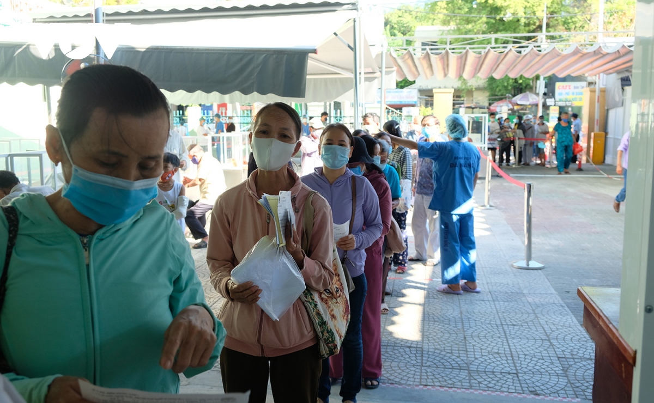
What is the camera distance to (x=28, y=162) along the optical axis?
721 cm

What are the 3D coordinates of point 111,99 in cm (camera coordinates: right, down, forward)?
(-51, -24, 132)

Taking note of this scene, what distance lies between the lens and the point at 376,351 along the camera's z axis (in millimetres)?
4355

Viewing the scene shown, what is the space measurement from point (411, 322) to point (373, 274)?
186 cm

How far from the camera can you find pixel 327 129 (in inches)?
164

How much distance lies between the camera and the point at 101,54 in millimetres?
5566

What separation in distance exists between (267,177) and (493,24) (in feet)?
118

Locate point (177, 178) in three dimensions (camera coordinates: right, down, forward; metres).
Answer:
(-2.55, -0.40, 9.55)

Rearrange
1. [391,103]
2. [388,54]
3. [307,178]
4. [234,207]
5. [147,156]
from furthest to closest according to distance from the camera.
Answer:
[391,103]
[388,54]
[307,178]
[234,207]
[147,156]

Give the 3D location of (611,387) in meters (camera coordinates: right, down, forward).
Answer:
(1.19, 0.78, 2.33)

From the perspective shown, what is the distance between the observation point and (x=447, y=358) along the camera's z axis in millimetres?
4926

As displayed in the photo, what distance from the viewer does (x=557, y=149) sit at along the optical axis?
2147cm

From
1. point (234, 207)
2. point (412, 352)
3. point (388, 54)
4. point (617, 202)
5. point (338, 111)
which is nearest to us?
point (234, 207)

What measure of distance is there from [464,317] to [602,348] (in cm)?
363

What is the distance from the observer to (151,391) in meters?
1.47

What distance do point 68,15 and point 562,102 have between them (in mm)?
28094

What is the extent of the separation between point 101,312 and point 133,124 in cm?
46

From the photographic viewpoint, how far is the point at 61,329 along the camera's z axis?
1.30 meters

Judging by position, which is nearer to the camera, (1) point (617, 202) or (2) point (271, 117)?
(2) point (271, 117)

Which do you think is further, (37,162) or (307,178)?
(37,162)

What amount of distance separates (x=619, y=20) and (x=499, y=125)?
17910mm

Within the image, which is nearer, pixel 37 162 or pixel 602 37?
pixel 37 162

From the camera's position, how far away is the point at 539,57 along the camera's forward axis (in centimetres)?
1597
